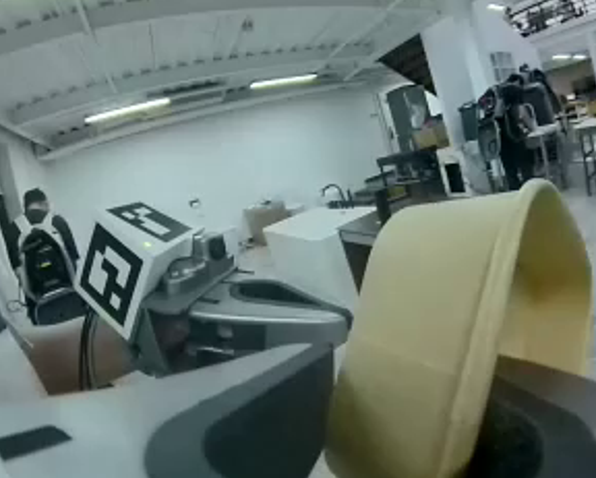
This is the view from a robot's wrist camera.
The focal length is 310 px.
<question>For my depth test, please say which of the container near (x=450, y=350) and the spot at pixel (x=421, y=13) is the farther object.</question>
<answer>The spot at pixel (x=421, y=13)</answer>
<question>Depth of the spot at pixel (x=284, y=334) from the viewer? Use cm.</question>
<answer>20.2 cm</answer>
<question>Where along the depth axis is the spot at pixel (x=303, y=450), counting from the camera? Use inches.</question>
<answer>3.8 in</answer>
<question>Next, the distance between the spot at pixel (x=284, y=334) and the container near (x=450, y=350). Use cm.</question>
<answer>14.1 cm</answer>
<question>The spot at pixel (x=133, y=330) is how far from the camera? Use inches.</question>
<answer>8.0 in</answer>
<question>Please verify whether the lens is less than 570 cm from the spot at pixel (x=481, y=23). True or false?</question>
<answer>True</answer>
